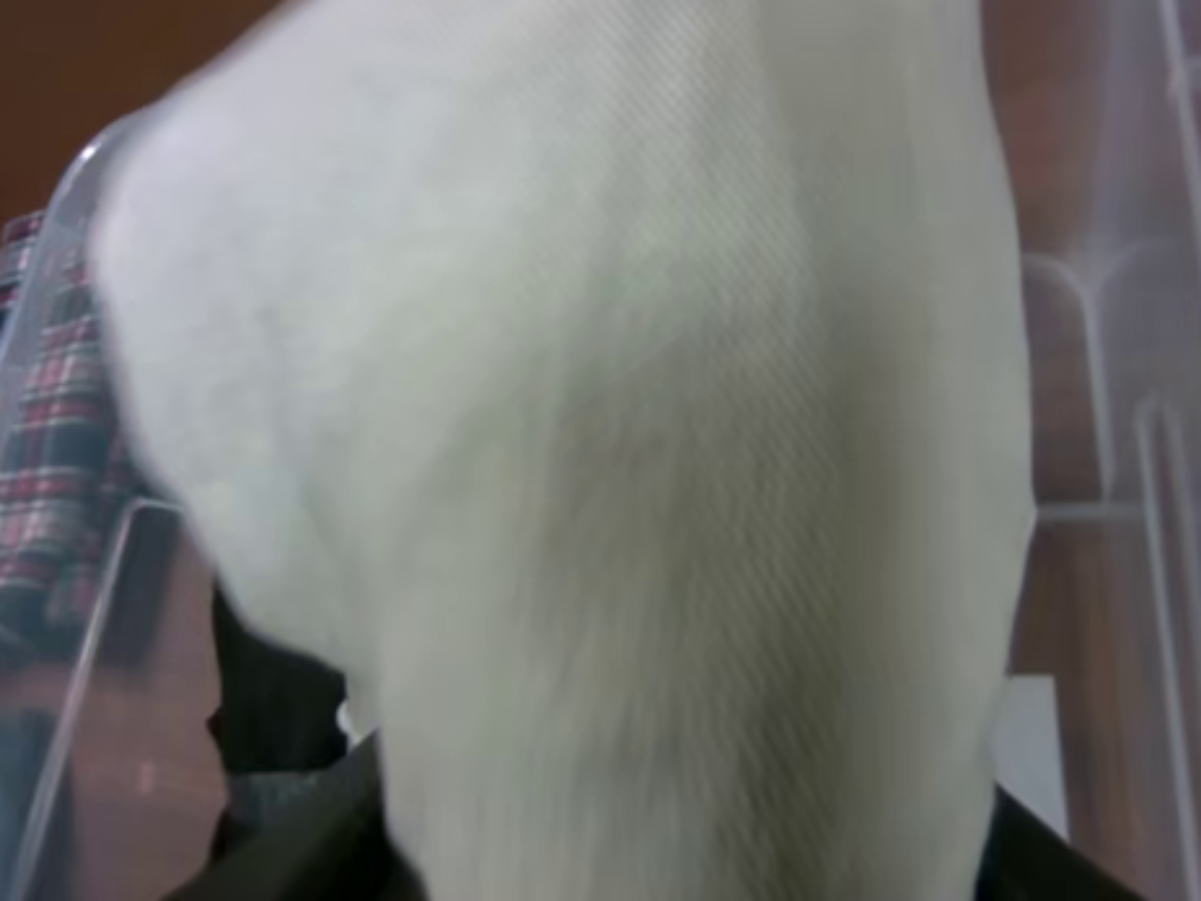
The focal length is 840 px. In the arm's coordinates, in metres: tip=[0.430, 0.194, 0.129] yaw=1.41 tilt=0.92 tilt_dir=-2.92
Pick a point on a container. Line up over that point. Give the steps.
Container: at (1194, 633)
Going straight down, the gripper lands at: (671, 740)
Error right in the image ≈ 0.066 m
Error up in the image ≈ 0.029 m
Image right, in the arm's axes = (cos(yaw), sin(yaw)) = (cos(1.41), sin(1.41)) = (0.160, 0.987)
Image up, in the arm's axes = (-sin(yaw), cos(yaw)) = (-0.987, 0.160)
Move = error right · image right + error up · image up = 0.066 · (0.160, 0.987) + 0.029 · (-0.987, 0.160) = (-0.018, 0.070) m
Goal = tip + move = (0.430, 0.194) + (-0.018, 0.070) = (0.412, 0.264) m
Length of the move = √((-0.018)² + 0.070²) = 0.072 m
Lined up already (within 0.02 m)? 0.072 ≥ 0.02, so no
